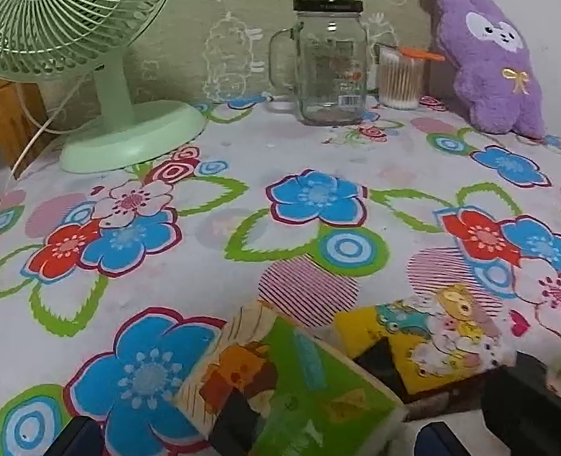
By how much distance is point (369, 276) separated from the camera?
213 millimetres

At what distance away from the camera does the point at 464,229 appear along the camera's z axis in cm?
25.1

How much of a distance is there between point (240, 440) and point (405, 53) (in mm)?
439

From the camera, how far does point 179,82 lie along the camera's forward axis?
0.497 metres

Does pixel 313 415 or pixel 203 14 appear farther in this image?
pixel 203 14

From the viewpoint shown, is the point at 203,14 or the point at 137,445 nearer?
the point at 137,445

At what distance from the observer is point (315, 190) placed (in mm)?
294

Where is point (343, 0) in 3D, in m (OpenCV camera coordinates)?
(0.064, -0.232, 0.343)

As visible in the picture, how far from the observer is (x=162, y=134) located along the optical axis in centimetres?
37.9

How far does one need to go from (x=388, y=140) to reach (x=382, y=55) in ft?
0.508

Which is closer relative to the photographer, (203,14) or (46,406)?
(46,406)

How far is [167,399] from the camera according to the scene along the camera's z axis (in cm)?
15.3

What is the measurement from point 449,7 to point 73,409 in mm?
571

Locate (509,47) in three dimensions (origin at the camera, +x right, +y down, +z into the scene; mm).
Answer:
(284, -243, 395)

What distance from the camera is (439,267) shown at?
218 millimetres

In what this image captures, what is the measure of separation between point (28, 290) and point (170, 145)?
209 millimetres

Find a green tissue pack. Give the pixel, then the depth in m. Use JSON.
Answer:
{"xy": [292, 413], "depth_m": 0.113}

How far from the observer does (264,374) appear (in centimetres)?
12.3
